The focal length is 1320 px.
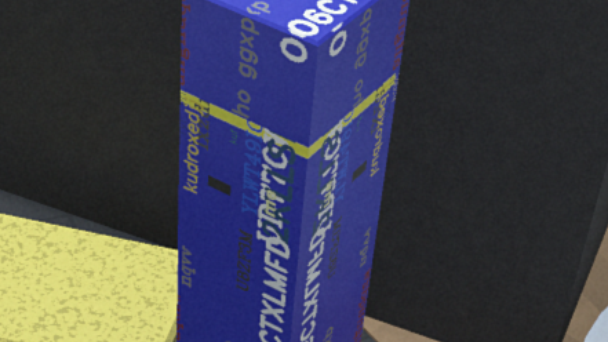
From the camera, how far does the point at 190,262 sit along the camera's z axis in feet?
1.22

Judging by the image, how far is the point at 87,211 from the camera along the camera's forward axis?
55.7cm

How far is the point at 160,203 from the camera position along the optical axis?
21.14 inches

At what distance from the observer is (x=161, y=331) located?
47.5 centimetres

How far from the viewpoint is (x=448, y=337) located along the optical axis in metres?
0.51

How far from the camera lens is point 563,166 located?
449 mm

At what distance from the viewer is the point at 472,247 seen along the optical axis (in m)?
0.48
